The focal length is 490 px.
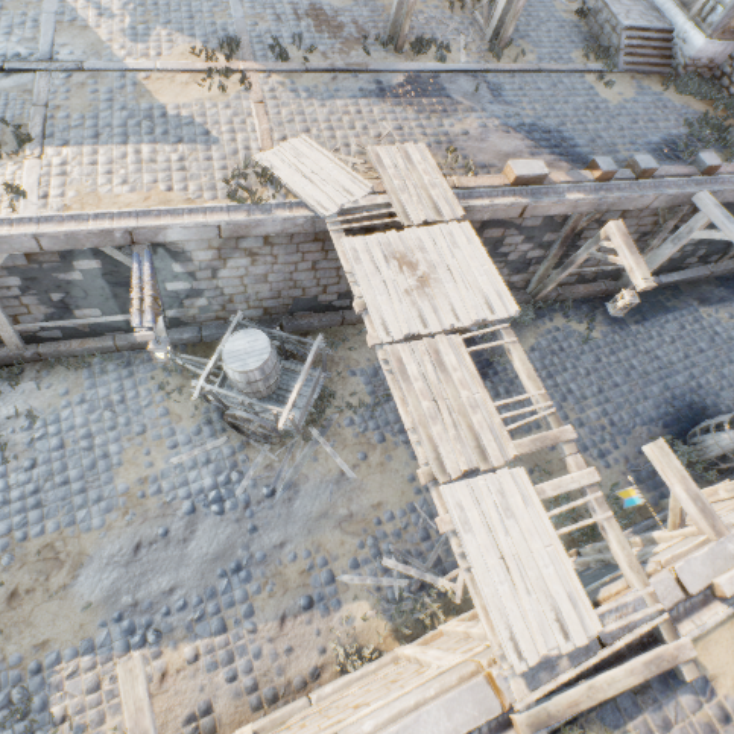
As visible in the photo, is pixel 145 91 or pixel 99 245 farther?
pixel 145 91

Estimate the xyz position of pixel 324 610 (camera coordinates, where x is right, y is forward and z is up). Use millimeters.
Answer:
(-792, 8875, -4192)

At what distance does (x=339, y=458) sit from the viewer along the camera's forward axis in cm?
1004

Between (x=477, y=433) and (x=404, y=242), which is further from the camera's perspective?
(x=404, y=242)

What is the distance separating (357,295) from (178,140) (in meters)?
4.72

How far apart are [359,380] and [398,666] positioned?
5.22 meters

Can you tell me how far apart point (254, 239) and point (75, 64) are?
17.3ft

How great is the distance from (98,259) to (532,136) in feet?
30.8

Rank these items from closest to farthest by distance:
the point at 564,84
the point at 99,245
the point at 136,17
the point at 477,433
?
1. the point at 477,433
2. the point at 99,245
3. the point at 136,17
4. the point at 564,84

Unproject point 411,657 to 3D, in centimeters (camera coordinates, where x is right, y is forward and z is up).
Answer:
(62, 791, -435)

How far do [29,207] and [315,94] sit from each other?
6.08m

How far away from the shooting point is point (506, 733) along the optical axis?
581 centimetres

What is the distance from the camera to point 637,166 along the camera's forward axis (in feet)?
34.2

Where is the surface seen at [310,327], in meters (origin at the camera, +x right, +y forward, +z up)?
(-1.33, 11.06, 0.95)

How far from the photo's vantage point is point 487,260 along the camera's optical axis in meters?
8.41

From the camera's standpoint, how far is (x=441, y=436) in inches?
270

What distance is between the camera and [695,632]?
22.0 feet

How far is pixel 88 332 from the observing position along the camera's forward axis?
30.8ft

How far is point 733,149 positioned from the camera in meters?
11.8

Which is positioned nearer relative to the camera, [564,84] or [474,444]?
[474,444]

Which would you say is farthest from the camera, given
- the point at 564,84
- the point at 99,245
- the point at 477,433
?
the point at 564,84

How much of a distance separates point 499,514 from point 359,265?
4.14 m

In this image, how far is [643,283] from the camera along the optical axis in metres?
9.41
